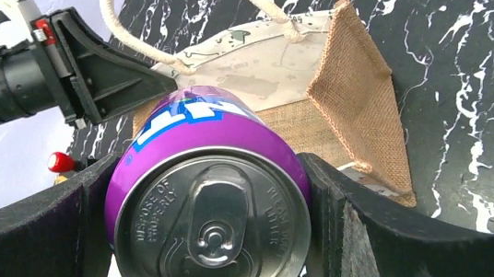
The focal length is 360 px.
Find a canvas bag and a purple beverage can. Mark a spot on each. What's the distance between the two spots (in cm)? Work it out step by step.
Canvas bag: at (319, 89), depth ≈ 24.8 cm
Purple beverage can: at (208, 198), depth ≈ 9.7 cm
Difference across the image ≈ 7.7 cm
Depth difference = 24.8 - 9.7 = 15.1 cm
Distance = √(difference across the image² + depth difference²) = √(7.7² + 15.1²) = 16.9 cm
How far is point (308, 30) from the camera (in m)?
0.29
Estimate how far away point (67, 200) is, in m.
0.09
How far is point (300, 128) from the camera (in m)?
0.42
